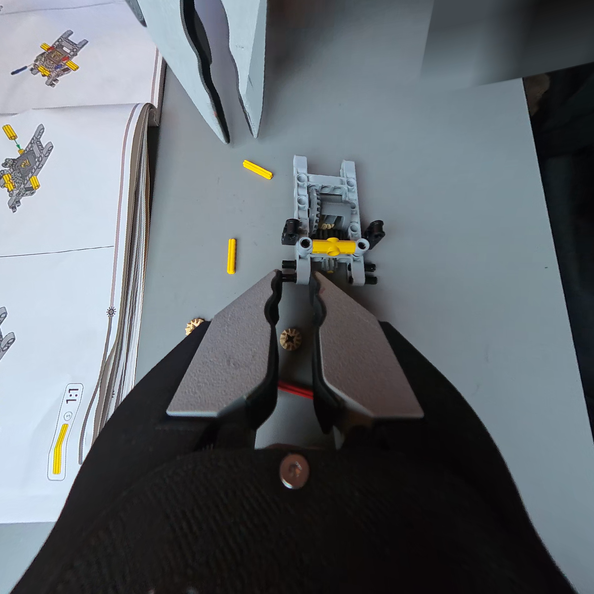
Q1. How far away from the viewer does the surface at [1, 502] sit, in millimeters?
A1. Approx. 131 mm

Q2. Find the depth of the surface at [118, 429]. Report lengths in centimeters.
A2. Approx. 6.0 cm

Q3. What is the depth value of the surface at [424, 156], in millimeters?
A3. Approx. 175 mm

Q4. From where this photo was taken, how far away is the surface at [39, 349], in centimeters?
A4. Approx. 14.9 cm

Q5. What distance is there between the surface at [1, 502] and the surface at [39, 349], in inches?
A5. Approx. 3.1 in

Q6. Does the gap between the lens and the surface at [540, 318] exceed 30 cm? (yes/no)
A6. No

